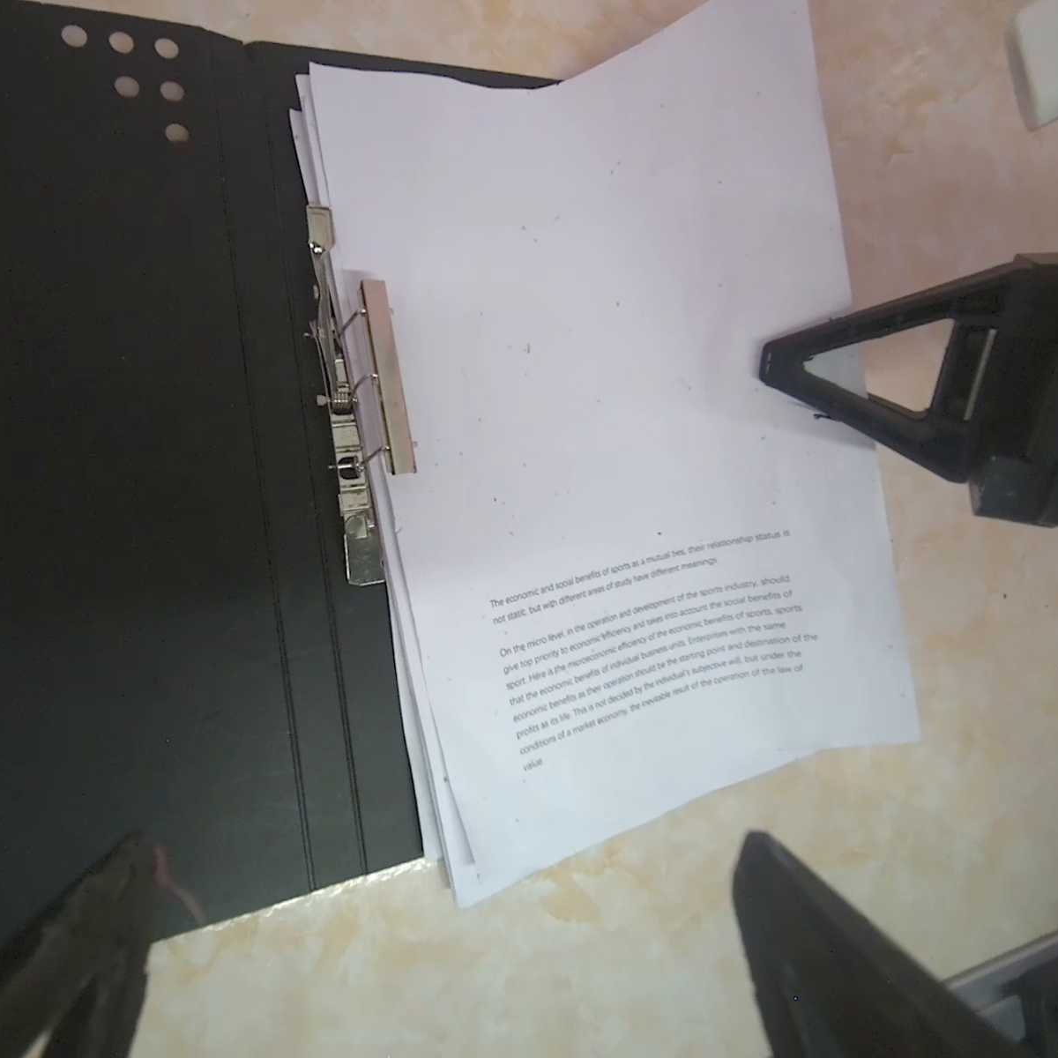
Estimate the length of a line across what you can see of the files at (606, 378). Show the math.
Actual size ≈ 31.6 cm
Edge pixels: (558, 85), (677, 807)
Size in pixels = sqrt((677 - 558)^2 + (807 - 85)^2) = 732 px
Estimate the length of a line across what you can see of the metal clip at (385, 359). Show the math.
Actual size ≈ 7.0 cm
Edge pixels: (372, 278), (404, 472)
Size in pixels = sqrt((404 - 372)^2 + (472 - 278)^2) = 197 px
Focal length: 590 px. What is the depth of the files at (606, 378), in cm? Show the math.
Distance from the camera = focal length * actual size / size in pixels = 590 * 31.6 / 732 = 25.5 cm
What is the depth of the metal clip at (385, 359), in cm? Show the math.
Distance from the camera = focal length * actual size / size in pixels = 590 * 7.0 / 197 = 21.0 cm
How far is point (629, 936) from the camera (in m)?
0.259
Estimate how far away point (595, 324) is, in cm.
27.1
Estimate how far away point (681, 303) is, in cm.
28.7
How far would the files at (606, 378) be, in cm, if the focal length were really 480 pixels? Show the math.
Distance from the camera = focal length * actual size / size in pixels = 480 * 31.6 / 732 = 20.7 cm
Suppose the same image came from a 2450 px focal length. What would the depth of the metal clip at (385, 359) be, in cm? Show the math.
Distance from the camera = focal length * actual size / size in pixels = 2450 * 7.0 / 197 = 87.1 cm
